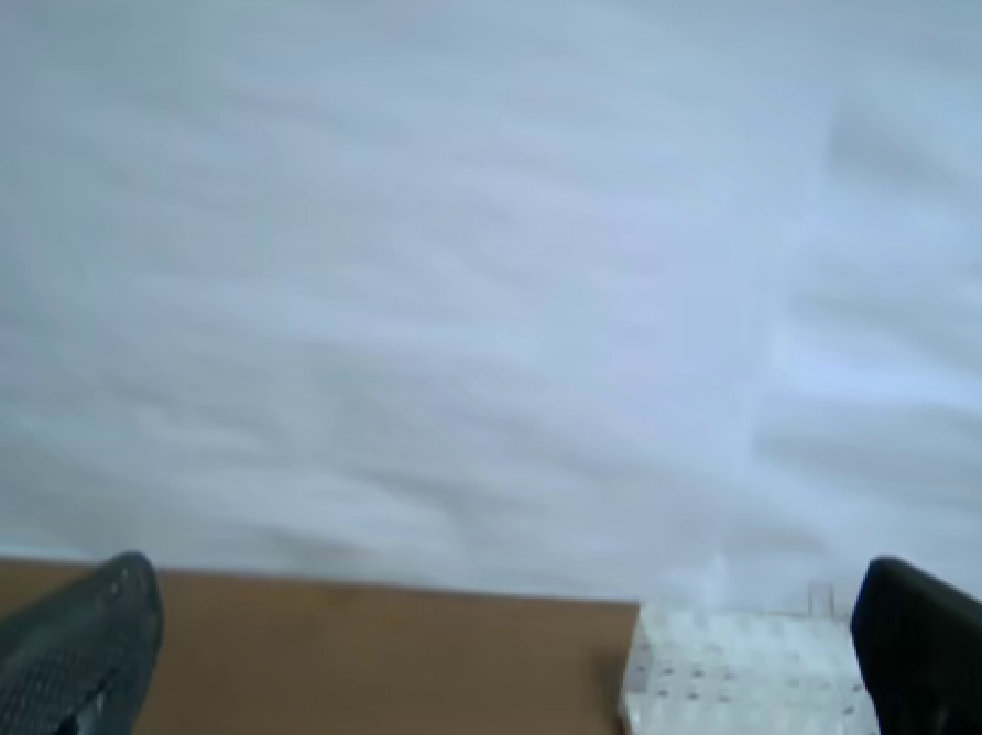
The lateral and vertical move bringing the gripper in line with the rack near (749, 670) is 5.8 inches to the right and 13.0 inches down.
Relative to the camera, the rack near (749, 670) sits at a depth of 18.4 inches.
